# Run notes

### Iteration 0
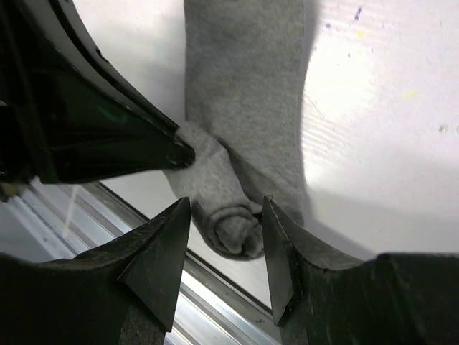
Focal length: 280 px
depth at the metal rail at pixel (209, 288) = 0.201 m
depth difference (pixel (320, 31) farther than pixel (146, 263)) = 0.081 m
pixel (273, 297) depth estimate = 0.105 m

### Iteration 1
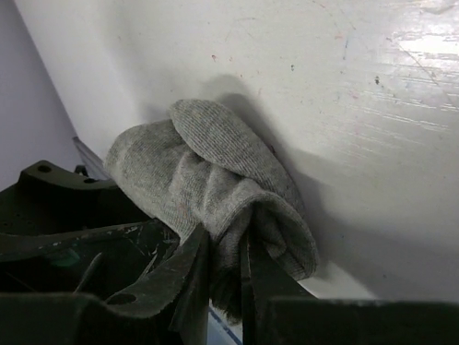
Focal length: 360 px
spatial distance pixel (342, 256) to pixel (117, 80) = 0.210 m

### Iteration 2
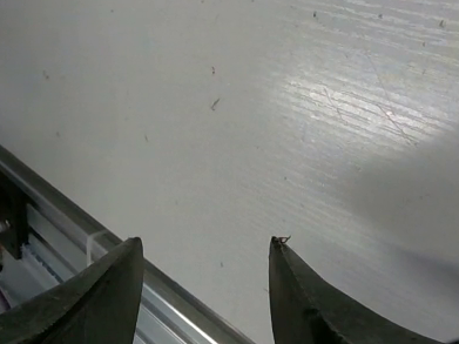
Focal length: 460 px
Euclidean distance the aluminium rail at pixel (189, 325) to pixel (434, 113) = 0.177 m
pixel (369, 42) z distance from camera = 0.153 m
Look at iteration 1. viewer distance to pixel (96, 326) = 0.038 m
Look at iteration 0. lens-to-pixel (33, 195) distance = 0.311 m
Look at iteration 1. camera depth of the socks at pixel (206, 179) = 0.134 m
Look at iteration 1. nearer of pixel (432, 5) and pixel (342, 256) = pixel (432, 5)
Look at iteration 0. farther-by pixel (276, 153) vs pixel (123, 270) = 0.108 m
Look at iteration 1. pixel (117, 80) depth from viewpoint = 0.268 m
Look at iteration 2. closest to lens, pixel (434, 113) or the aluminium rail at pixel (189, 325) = pixel (434, 113)
